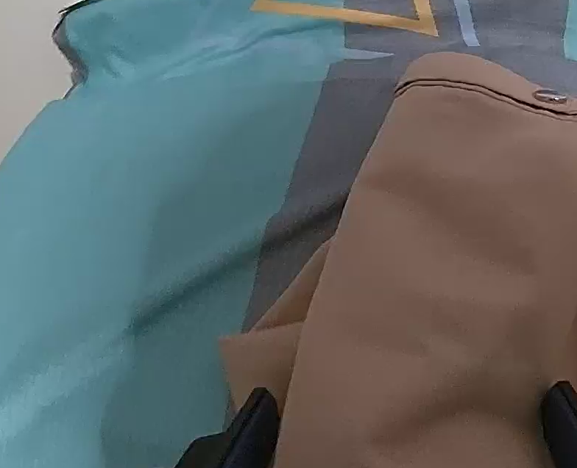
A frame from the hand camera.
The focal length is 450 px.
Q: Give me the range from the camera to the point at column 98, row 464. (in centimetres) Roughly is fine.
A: 13
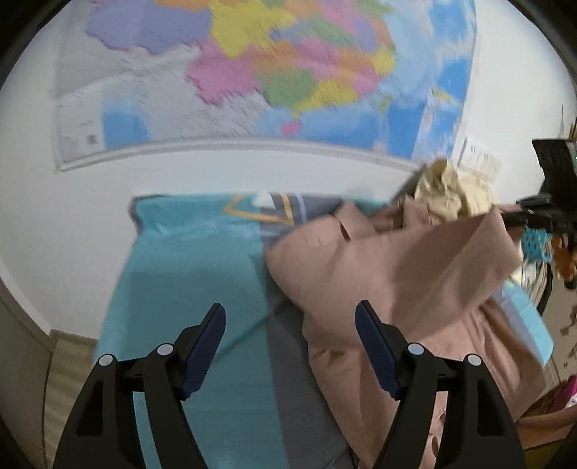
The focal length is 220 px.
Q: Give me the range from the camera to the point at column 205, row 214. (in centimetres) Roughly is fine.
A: 40
